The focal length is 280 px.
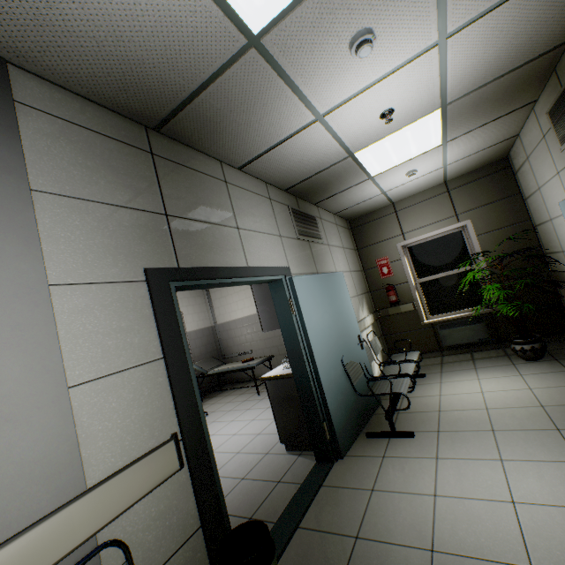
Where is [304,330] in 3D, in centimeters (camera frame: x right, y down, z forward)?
(24, 54, 316)

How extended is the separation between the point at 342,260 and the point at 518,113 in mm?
3043

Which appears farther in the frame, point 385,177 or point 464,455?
point 385,177

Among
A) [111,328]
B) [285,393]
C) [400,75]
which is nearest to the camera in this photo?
[111,328]

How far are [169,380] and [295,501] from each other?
181 centimetres

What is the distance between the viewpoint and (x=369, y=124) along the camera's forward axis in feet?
9.42

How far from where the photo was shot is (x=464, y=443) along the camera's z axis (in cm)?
275

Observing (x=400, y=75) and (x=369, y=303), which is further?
(x=369, y=303)

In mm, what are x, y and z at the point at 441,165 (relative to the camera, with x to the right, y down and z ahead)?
(2578, -1892, 4570)

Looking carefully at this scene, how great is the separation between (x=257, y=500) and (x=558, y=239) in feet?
17.0

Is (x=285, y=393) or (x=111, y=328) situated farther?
(x=285, y=393)

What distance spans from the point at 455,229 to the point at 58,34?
6183 mm

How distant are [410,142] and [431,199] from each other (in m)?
2.56

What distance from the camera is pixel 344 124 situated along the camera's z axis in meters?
2.76

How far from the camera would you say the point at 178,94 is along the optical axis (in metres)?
1.91

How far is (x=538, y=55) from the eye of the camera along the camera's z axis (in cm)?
269

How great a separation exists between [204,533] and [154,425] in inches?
27.2

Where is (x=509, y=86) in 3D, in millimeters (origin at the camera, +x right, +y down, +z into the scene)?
(2318, -1994, 2881)

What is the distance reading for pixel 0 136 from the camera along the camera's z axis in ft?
4.31

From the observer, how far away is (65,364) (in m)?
1.30

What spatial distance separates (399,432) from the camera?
3.19 metres

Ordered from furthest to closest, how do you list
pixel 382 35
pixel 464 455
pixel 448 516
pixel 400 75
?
1. pixel 464 455
2. pixel 400 75
3. pixel 448 516
4. pixel 382 35

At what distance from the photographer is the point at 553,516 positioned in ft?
5.90
